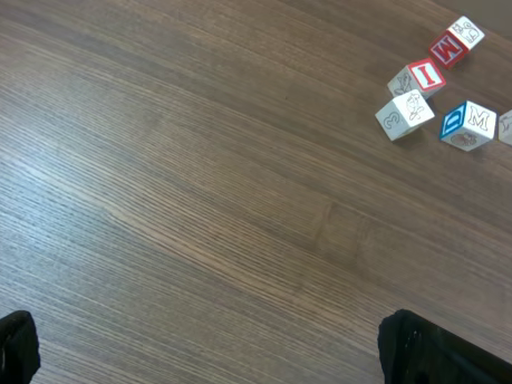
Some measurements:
1. Is the pale cube at (406, 112) leftwards compared to the claw? Format: JSON
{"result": false}
2. You're looking through the wrist camera. How would you move to aim straight at the top block at (463, 35)? Give it in mm. Format: JSON Count right and up as positive.
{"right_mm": 242, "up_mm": 65}
3. How far does the camera sit from the pale cube at (406, 112)? Give it in mm. Format: JSON
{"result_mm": 313}
4. How much more must the gripper move forward for its fingers to be level with the top block at (463, 35)? Give it in mm. Format: JSON
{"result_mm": 316}
